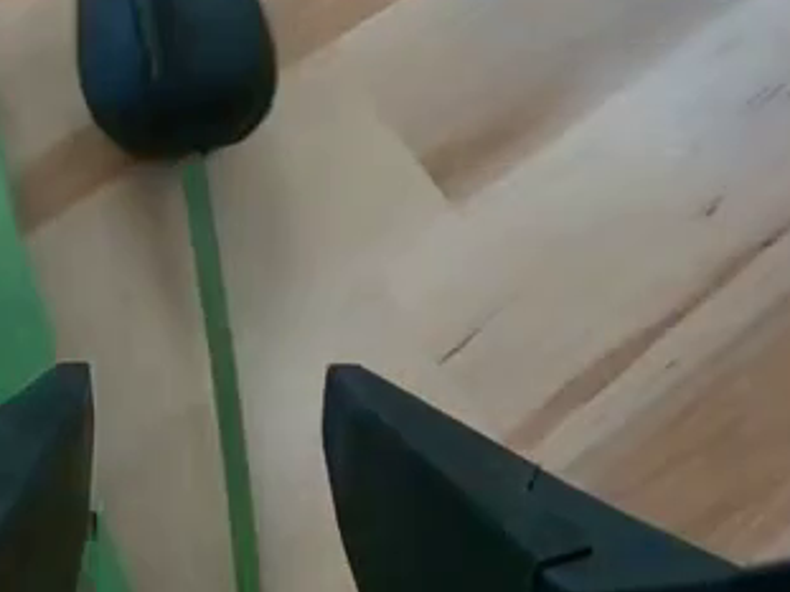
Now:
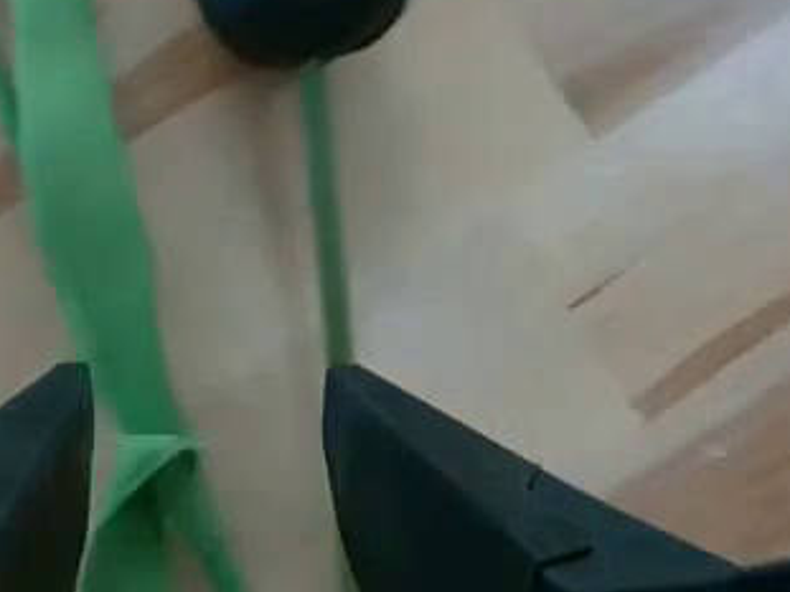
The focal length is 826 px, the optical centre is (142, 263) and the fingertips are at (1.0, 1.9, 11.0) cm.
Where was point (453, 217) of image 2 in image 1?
[330, 284]
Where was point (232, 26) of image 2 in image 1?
[119, 124]
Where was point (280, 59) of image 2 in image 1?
[165, 152]
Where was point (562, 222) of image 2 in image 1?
[428, 282]
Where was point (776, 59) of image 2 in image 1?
[611, 128]
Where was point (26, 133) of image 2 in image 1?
out of view
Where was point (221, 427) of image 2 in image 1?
[122, 490]
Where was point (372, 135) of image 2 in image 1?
[251, 218]
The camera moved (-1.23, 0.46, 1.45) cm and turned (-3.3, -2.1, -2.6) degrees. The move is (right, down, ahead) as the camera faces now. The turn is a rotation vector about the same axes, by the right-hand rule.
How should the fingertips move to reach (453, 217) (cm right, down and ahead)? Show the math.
Same point in image 1: (330, 284)
Lens distortion: small
Corrected for the turn = (330, 284) rotated by (3.3, 2.1, 2.6) degrees = (362, 246)
Shift in x = 362 - 453 = -91 px
Pixels from centre = 362 - 142 = 220 px
Depth = (focal length · move right - pixels from centre · move ahead) / shift = (826 · (-1.23) - 220 · 1.45) / (-91) = (-1015.98 - 319) / (-91) = -1334.98 / (-91) = 14.7 cm
Right of the camera = (x - centre x) · depth / focal length = (453 - 142) · 14.7 / 826 = 5.5 cm
Down from the camera = (y - centre y) · depth / focal length = (217 - 263) · 14.7 / 826 = -0.8 cm
Offset = (right, down, depth) - fingertips = (5.5, -0.8, 14.7) - (1.0, 1.9, 11.0) = (4.5, -2.7, 3.7) cm
Between the fingers? no
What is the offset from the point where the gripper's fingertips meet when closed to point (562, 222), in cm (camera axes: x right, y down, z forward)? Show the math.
Same point in image 1: (428, 282)
Lens distortion: small
Corrected for the turn = (428, 282) rotated by (3.3, 2.1, 2.6) degrees = (462, 248)
Shift in x = 462 - 562 = -100 px
Pixels from centre = 462 - 142 = 320 px
Depth = (focal length · move right - pixels from centre · move ahead) / shift = (826 · (-1.23) - 320 · 1.45) / (-100) = (-1015.98 - 464) / (-100) = -1479.98 / (-100) = 14.8 cm
Right of the camera = (x - centre x) · depth / focal length = (562 - 142) · 14.8 / 826 = 7.5 cm
Down from the camera = (y - centre y) · depth / focal length = (222 - 263) · 14.8 / 826 = -0.7 cm
Offset = (right, down, depth) - fingertips = (7.5, -0.7, 14.8) - (1.0, 1.9, 11.0) = (6.5, -2.6, 3.8) cm
Between the fingers? no
